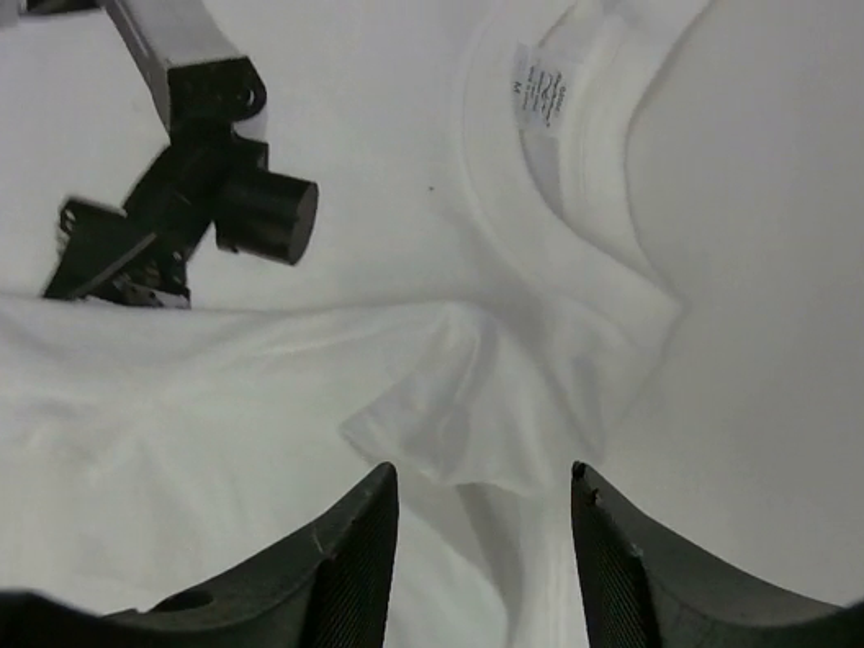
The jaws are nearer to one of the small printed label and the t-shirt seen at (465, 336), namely the t-shirt.
